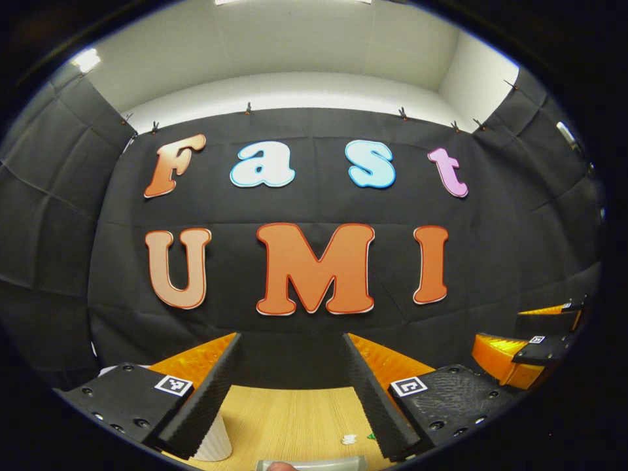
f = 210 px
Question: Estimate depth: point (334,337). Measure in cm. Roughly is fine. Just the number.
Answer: 58

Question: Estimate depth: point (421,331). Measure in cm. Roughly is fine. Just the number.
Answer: 62

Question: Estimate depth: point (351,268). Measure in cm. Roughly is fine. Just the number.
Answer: 61

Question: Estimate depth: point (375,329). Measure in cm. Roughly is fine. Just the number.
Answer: 60

